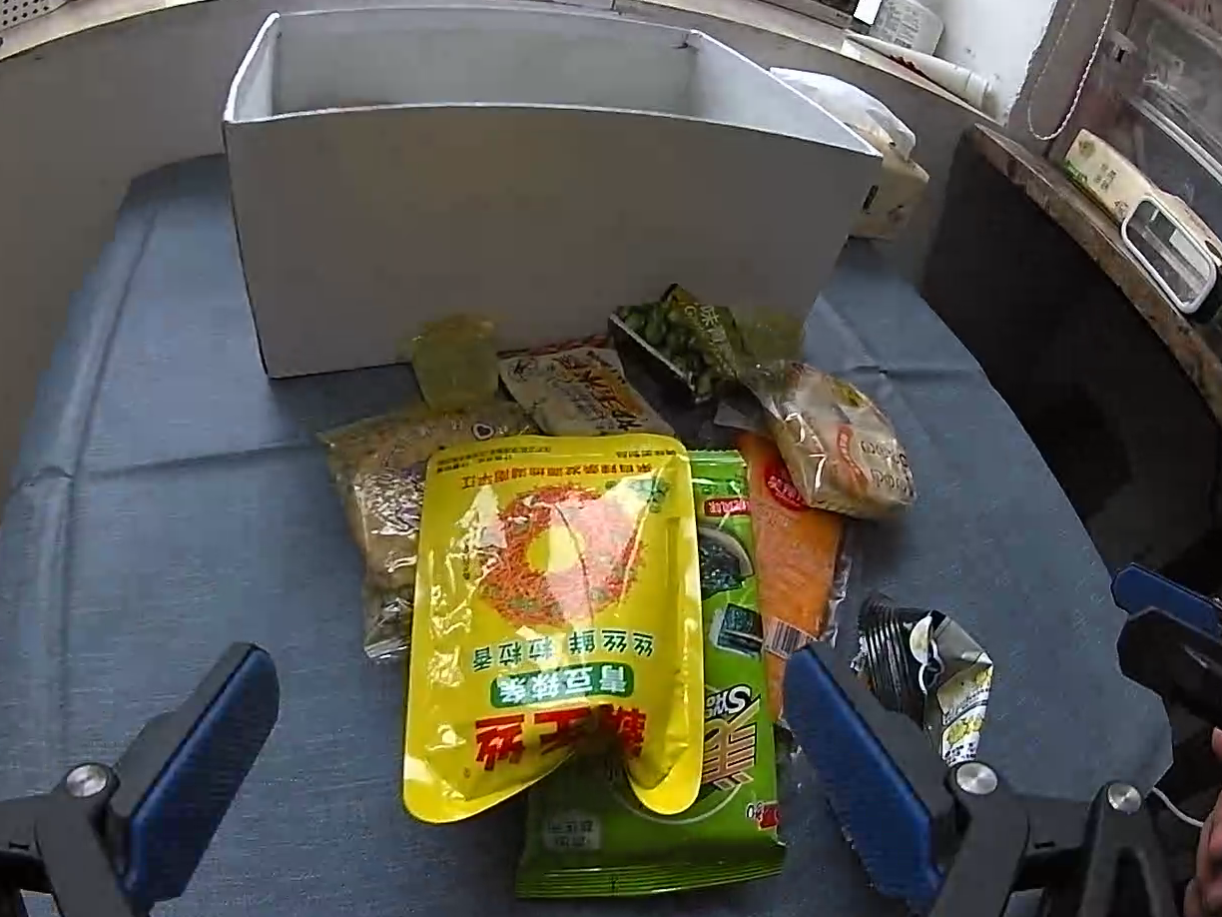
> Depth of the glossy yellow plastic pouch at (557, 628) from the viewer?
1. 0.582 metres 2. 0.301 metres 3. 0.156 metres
3. 0.156 metres
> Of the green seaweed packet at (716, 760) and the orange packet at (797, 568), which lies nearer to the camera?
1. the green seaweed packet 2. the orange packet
1. the green seaweed packet
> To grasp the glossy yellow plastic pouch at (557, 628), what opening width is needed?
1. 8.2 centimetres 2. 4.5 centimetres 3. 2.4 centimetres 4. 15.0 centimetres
1. 8.2 centimetres
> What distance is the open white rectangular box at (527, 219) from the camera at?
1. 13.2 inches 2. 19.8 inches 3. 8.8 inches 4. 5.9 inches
3. 8.8 inches
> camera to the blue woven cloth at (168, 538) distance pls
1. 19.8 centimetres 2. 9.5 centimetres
1. 19.8 centimetres
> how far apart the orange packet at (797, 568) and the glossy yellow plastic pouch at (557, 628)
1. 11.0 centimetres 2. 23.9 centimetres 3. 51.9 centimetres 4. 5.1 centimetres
1. 11.0 centimetres
